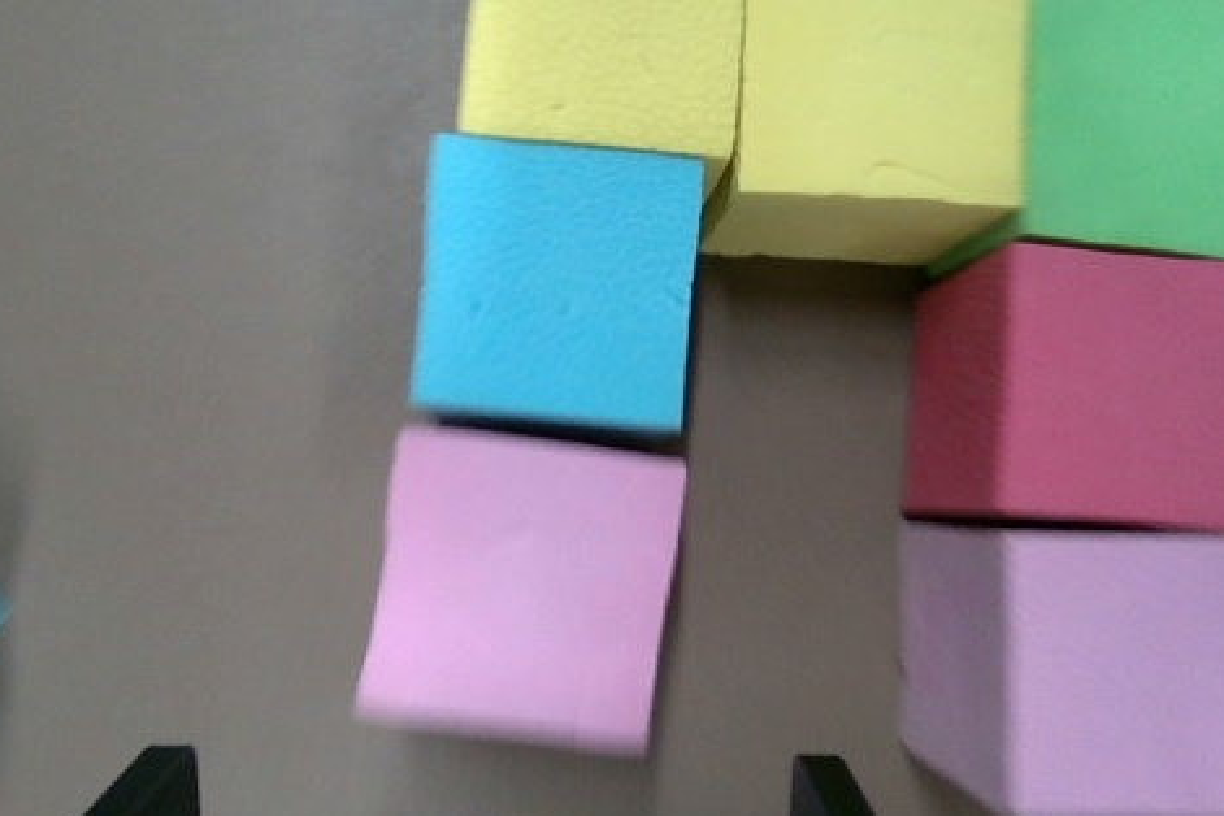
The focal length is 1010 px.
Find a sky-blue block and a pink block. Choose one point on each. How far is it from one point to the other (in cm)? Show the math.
Sky-blue block: at (562, 248), depth ≈ 21.5 cm
Pink block: at (1092, 388), depth ≈ 21.7 cm
Offset across the image ≈ 11.9 cm
Depth offset = 21.7 - 21.5 = 0.2 cm
Straight-line distance = √(offset across the image² + depth offset²) = √(11.9² + 0.2²) = 11.9 cm
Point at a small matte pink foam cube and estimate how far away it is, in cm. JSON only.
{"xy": [1100, 676], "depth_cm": 21.2}
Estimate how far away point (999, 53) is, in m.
0.22
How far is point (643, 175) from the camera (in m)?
0.22
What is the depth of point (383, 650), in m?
0.21
